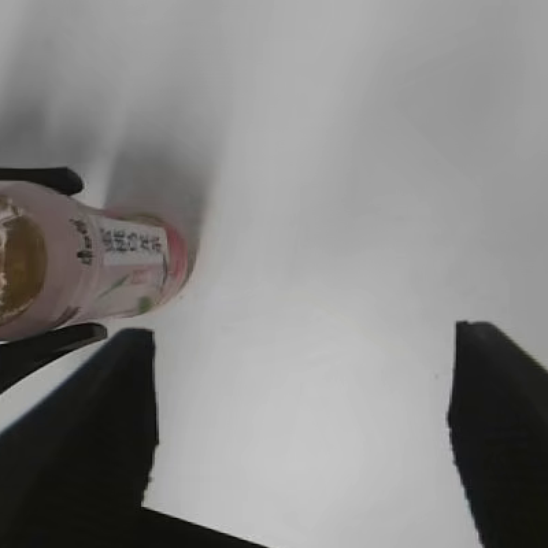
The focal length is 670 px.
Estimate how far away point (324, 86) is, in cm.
40.3
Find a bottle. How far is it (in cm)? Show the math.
Position in the image: (50, 269)
Opposite edges: (30, 182), (30, 336)
Size in the image = 336 - 182 = 154 px
True size ≈ 5.8 cm
Distance = focal length * true size / size in the image = 670 * 5.8 / 154 = 25.2 cm
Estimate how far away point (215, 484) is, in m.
0.41
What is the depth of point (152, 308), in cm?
37.8
